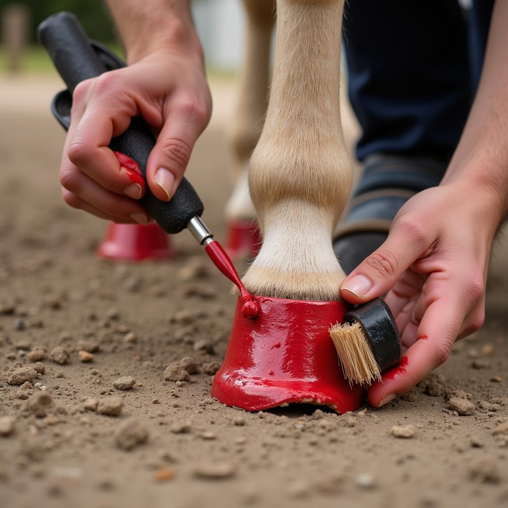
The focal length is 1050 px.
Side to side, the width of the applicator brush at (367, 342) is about 0.044 m.
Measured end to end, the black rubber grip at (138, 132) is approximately 0.182 m.
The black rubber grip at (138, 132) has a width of 0.028 m.
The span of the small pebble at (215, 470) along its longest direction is 0.023 m.
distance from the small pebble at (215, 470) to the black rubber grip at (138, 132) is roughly 0.275 m
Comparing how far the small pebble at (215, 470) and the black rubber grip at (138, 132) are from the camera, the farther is the black rubber grip.
